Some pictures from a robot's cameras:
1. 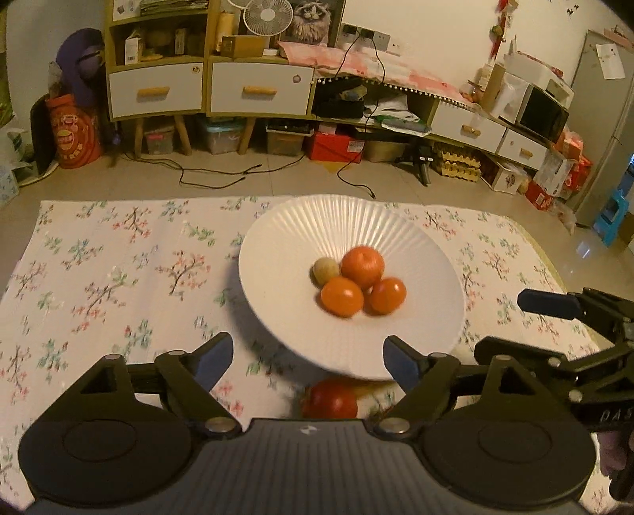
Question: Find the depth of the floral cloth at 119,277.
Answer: Close to 9.7 inches.

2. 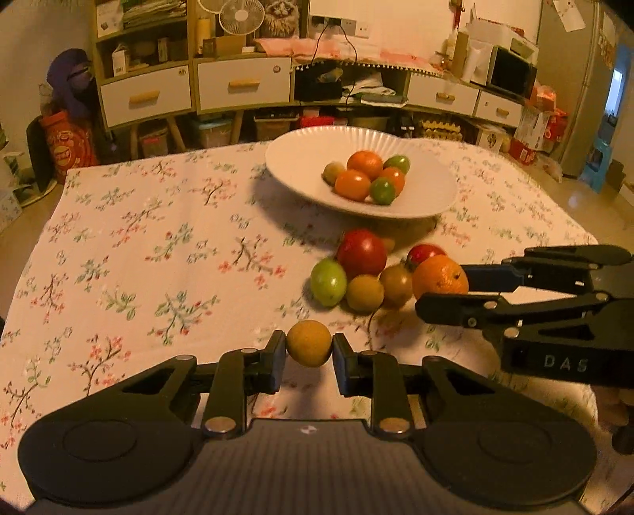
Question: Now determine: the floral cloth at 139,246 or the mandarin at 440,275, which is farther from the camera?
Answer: The floral cloth sits farther back.

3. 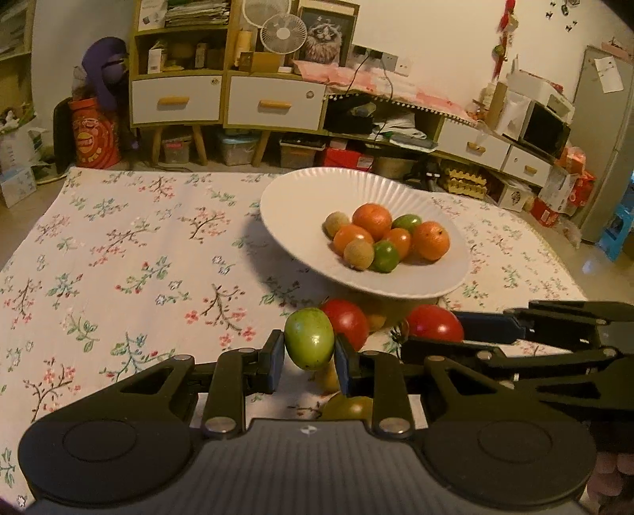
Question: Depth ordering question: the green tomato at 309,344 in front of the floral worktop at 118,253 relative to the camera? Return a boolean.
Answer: True

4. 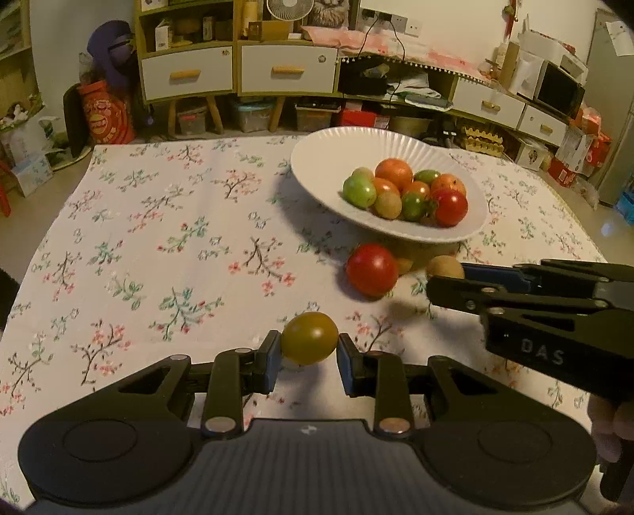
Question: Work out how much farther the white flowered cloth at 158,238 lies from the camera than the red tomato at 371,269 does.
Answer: The white flowered cloth at 158,238 sits 1.5 inches further back.

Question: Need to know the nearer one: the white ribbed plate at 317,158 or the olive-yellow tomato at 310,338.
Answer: the olive-yellow tomato

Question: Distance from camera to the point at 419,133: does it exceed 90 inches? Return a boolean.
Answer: False

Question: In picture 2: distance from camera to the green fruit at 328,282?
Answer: Estimated at 8.1 inches.

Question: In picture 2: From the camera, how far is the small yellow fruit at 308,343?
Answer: 5.5 inches, roughly.

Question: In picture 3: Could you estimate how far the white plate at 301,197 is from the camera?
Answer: 11.9 inches or so.

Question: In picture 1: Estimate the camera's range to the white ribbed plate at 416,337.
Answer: Its depth is about 9.1 inches.

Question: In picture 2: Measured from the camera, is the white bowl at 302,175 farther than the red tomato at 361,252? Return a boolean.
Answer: True

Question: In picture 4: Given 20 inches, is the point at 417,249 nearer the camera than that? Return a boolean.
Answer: True

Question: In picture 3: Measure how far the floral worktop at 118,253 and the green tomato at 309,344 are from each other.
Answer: Roughly 8.1 inches in a straight line.

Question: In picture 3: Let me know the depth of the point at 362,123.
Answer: 41.6 inches or so.

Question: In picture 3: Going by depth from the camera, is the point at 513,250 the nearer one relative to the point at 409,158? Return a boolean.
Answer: True

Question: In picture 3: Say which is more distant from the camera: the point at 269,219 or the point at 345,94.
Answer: The farther one is the point at 345,94.

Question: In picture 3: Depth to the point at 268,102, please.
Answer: Roughly 37.7 inches from the viewpoint.

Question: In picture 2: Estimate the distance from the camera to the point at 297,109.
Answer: I'd estimate 43.5 inches.

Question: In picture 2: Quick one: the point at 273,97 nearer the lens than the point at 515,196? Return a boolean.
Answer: False

